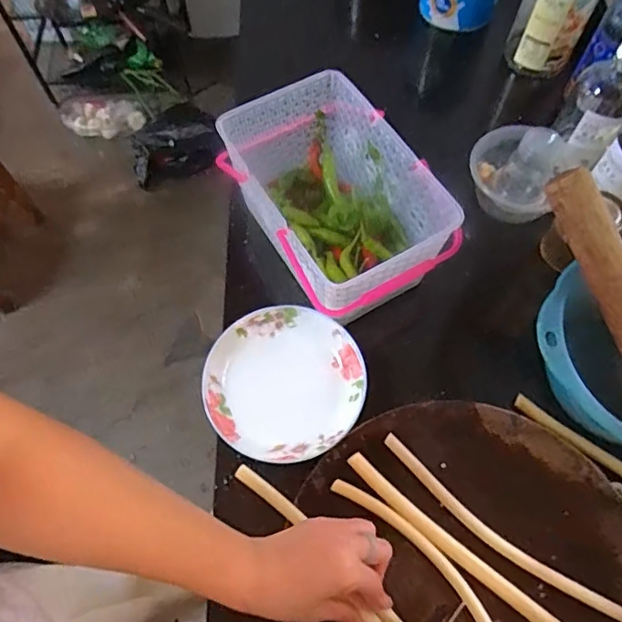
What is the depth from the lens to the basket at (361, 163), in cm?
63.0
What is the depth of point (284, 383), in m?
0.573
